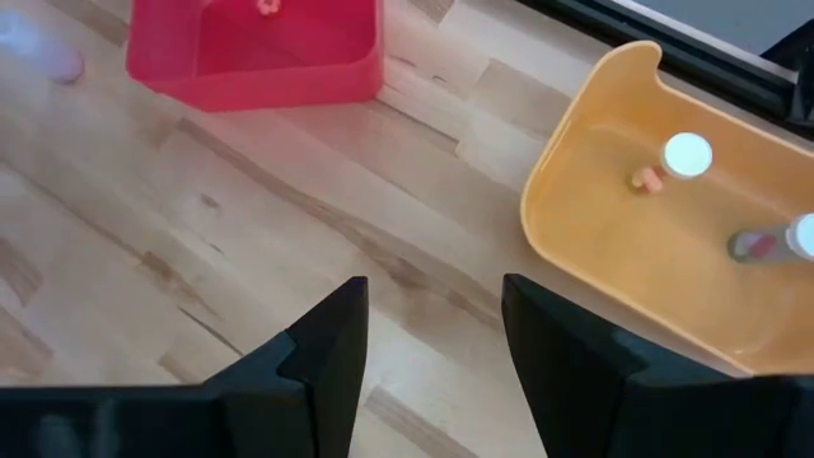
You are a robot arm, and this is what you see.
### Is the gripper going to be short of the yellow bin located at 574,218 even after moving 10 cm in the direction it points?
yep

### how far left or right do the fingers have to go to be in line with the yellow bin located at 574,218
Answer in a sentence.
To line the gripper up with the yellow bin located at 574,218, it needs to move 0.112 m right.

